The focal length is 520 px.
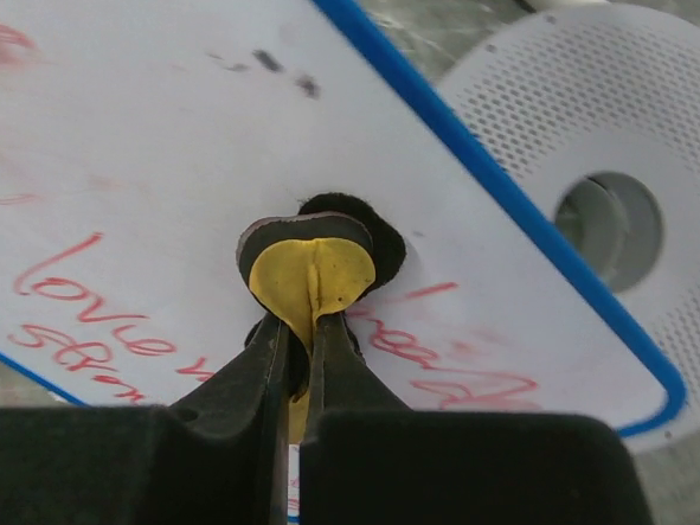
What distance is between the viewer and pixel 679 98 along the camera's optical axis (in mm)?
230

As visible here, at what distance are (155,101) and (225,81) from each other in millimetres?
20

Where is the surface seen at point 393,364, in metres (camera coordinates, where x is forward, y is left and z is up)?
(0.175, -0.015, -0.034)

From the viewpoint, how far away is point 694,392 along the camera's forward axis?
0.781 feet

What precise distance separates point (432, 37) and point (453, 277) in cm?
18.2

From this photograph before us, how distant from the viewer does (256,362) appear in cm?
10.0

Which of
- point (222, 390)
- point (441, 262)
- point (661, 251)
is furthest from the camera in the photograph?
point (661, 251)

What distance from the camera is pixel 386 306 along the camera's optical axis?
0.159 m

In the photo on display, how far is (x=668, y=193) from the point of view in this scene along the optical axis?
0.233m

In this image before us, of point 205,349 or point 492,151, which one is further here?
point 492,151

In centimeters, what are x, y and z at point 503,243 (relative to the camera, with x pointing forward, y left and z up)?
(14.1, -4.2, 0.5)

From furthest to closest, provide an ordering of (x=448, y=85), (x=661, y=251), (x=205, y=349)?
(x=661, y=251) → (x=448, y=85) → (x=205, y=349)

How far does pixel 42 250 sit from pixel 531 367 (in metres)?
0.166

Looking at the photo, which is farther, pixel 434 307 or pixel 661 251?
pixel 661 251

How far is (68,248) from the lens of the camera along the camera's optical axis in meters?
0.163

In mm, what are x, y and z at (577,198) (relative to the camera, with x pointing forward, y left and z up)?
(286, -124, 35)

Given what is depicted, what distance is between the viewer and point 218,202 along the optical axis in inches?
5.71

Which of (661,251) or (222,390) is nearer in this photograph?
(222,390)

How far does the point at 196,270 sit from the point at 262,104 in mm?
64

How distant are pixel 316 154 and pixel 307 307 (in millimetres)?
39

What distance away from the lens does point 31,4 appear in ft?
0.365

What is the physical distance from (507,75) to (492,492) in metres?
0.217

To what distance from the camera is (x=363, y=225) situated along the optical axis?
0.432ft
